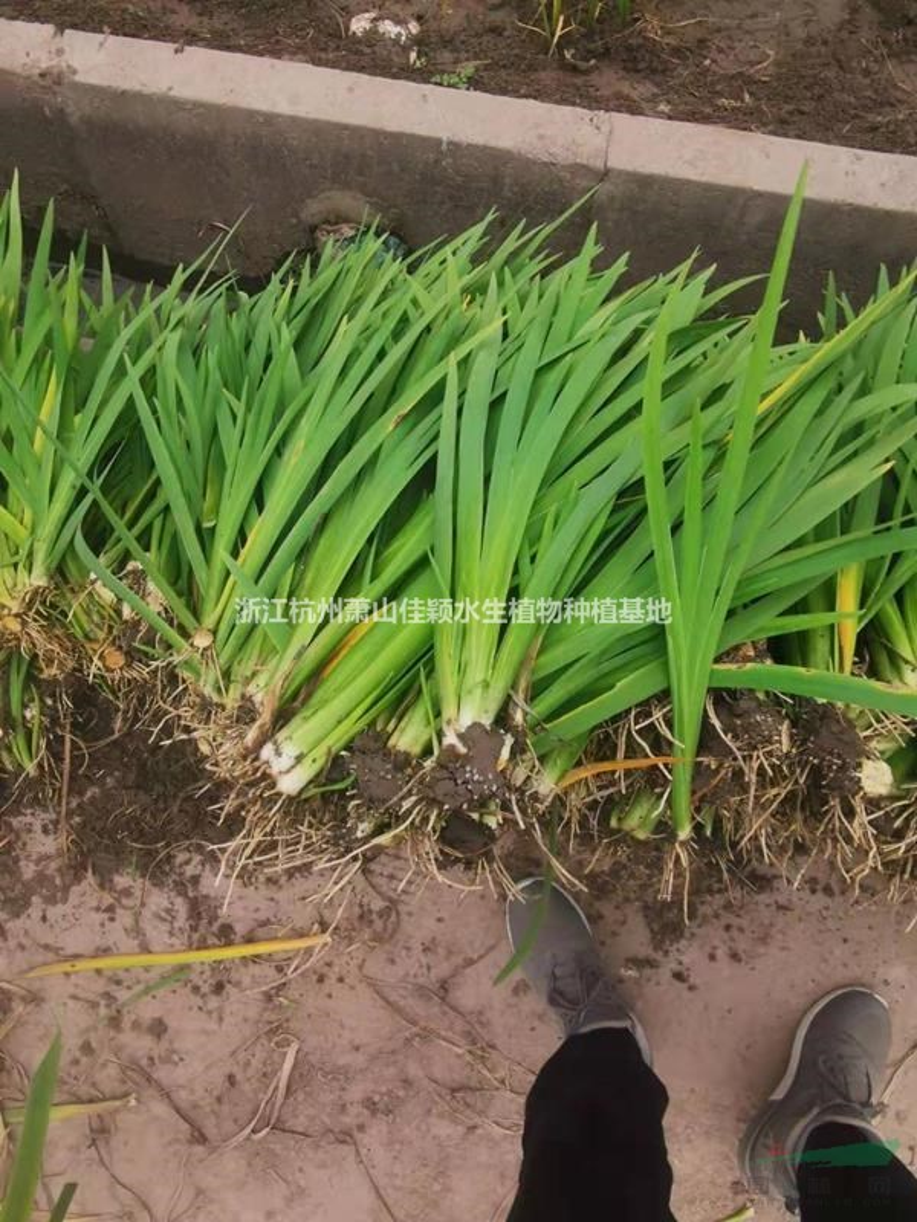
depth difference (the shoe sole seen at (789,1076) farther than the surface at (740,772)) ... 22.0 cm
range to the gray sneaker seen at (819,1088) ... 108.1 cm
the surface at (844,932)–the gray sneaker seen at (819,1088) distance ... 16.4 cm
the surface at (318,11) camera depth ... 121.5 cm
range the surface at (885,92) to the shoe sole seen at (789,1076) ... 112.2 cm
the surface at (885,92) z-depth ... 120.0 cm
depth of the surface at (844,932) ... 113.7 cm
